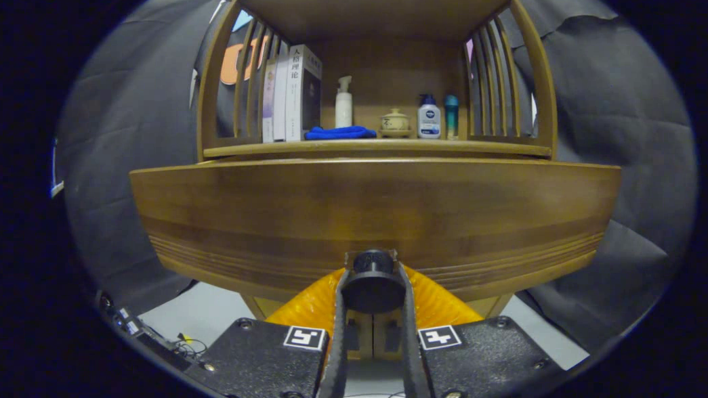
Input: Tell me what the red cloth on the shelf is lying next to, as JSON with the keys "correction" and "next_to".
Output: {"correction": "The cloth on the shelf is blue, not red.", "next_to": ["books", "small lidded pot"]}
Input: If you measured straight from the folded blue cloth seen at column 341, row 133 to the point seen at column 395, row 122 with a ruler, what would you get? (in cm) Tell me briefly.
Output: 13.8 cm
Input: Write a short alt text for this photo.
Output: Gripper facing a wooden shelf of small items
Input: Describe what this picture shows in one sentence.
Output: A gripper with orange fingers faces a wooden shelf unit with slatted sides that holds books, bottles, a blue cloth and a small lidded pot.
